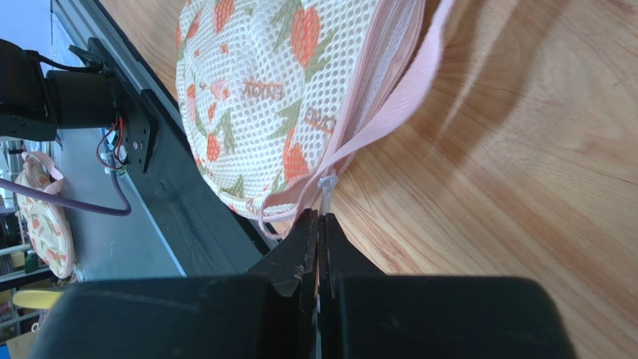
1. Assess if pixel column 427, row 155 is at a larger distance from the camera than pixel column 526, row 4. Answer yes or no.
yes
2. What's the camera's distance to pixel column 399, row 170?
approx. 6.9in
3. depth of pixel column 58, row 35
approx. 21.8in
